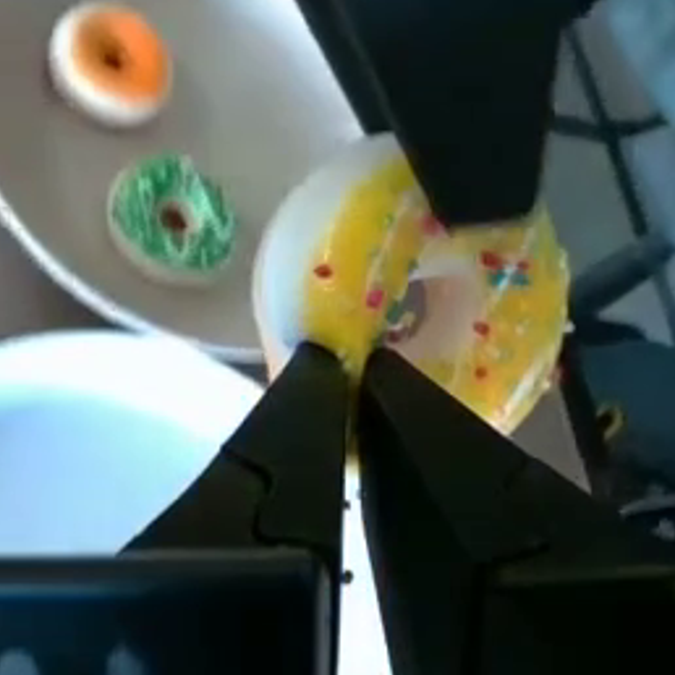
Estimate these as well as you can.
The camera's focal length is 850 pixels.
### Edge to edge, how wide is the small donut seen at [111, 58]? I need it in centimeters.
Roughly 4.7 cm

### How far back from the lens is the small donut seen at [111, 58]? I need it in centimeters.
Roughly 32.6 cm

